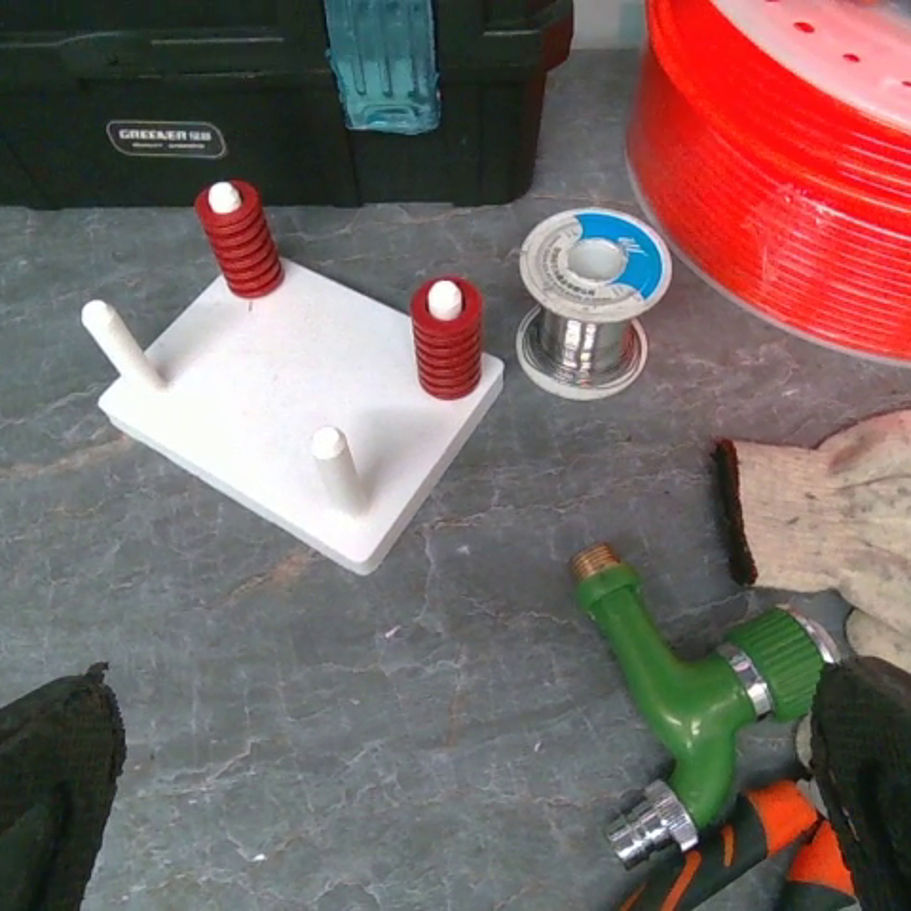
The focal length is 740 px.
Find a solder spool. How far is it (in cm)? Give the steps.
Position in the image: (593, 264)
Opposite edges: (589, 400), (598, 208)
Size in pixels = √((598 − 589)² + (400 − 208)²) = 192 px
True size ≈ 8.7 cm
Distance = focal length × true size ÷ size in pixels = 740 × 8.7 ÷ 192 = 33.5 cm
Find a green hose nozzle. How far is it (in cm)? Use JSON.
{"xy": [695, 703], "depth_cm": 26.2}
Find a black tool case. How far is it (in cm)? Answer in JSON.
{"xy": [74, 103], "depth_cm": 35.7}
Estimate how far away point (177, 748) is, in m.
0.287
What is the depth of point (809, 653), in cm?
25.7
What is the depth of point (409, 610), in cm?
30.9
